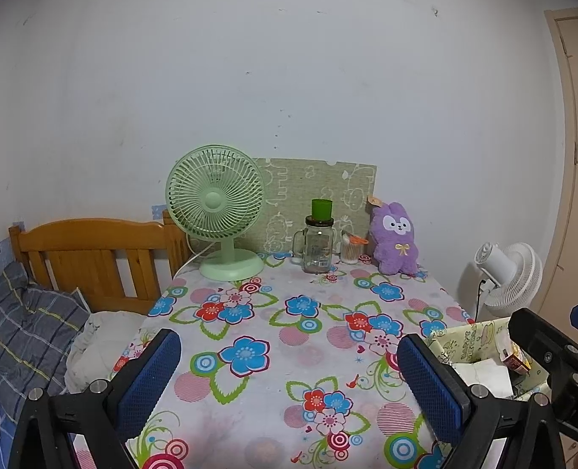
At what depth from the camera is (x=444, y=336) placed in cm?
29.2

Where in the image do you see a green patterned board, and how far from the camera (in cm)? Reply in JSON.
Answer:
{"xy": [318, 186], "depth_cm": 74.8}

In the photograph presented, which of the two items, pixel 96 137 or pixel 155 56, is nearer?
pixel 155 56

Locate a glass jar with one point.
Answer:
[318, 244]

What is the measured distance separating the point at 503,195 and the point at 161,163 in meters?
1.217

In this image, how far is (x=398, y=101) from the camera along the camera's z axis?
26.32 inches

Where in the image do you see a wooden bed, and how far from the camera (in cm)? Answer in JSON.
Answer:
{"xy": [90, 257], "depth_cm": 73.4}

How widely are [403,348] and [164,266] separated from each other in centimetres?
83.0

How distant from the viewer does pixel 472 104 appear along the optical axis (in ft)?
2.159

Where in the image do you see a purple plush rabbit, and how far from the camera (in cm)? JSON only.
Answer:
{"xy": [395, 245], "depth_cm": 66.8}

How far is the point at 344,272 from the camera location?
2.222 ft

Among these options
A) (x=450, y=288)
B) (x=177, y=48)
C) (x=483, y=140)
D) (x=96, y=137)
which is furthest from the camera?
(x=450, y=288)

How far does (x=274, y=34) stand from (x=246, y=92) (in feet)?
0.688

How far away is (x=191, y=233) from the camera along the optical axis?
1.826ft

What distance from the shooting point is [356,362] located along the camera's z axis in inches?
14.62

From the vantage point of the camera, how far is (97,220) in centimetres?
69.8

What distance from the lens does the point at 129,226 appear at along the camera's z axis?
71.1cm

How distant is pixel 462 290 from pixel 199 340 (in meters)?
0.992

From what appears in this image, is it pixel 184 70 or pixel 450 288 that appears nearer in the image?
pixel 184 70

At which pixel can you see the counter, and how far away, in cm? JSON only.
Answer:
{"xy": [267, 326], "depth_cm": 46.0}

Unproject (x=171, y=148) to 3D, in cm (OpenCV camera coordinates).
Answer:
(-34.3, -25.8, 68.4)

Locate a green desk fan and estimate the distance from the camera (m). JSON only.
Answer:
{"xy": [216, 211], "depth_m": 0.520}

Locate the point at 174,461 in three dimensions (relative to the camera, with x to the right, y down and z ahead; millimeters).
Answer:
(-132, 255, 191)
